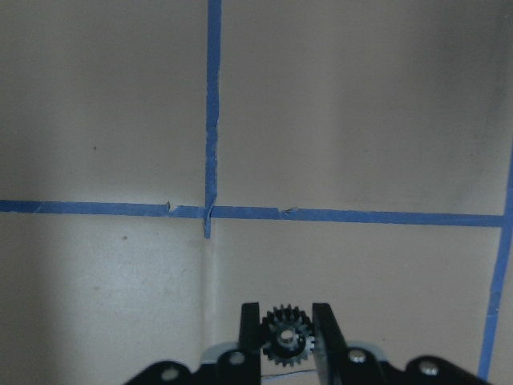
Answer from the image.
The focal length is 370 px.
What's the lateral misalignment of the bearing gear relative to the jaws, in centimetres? right 0.1
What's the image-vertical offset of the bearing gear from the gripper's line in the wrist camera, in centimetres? up 1.0
